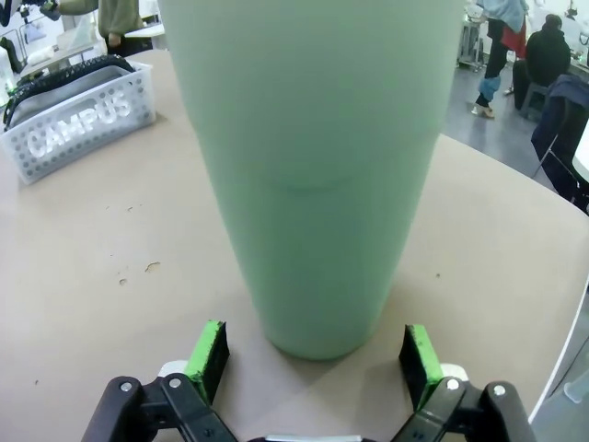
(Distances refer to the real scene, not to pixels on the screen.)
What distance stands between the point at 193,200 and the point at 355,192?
0.202 metres

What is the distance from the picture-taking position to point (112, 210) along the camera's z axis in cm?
25.5

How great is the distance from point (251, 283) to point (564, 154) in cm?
151.1

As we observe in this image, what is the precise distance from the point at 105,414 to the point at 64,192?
296 millimetres

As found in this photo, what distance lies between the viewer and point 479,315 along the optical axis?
164 millimetres

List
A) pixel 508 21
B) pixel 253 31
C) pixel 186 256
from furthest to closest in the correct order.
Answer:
1. pixel 508 21
2. pixel 186 256
3. pixel 253 31

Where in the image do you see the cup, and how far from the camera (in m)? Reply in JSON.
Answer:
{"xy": [313, 176], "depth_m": 0.077}

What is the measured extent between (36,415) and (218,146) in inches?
7.05

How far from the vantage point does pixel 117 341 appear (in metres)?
0.162

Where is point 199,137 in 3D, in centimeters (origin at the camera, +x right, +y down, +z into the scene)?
(-2.7, -2.5, 8.7)

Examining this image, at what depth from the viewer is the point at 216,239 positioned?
22.2cm

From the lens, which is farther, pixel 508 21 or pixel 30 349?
pixel 508 21

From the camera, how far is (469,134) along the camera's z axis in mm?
1785

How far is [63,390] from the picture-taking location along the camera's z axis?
135mm

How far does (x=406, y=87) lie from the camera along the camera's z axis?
6.3cm

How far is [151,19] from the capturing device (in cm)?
398.5

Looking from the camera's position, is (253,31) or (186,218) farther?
(186,218)

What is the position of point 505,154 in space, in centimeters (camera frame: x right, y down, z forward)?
(121.3, -43.1, 161.9)
